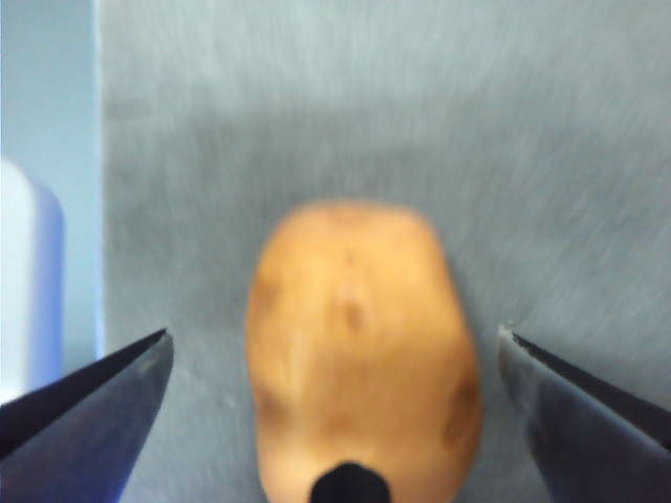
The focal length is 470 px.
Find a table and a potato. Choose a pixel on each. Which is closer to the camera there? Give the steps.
Table: pixel (315, 105), depth ≈ 19.1 cm
Potato: pixel (362, 346), depth ≈ 10.9 cm
Compare the depths: 10.9 < 19.1
Closer: potato
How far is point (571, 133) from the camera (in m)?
0.184
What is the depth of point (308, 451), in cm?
10.4
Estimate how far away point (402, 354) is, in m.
0.111
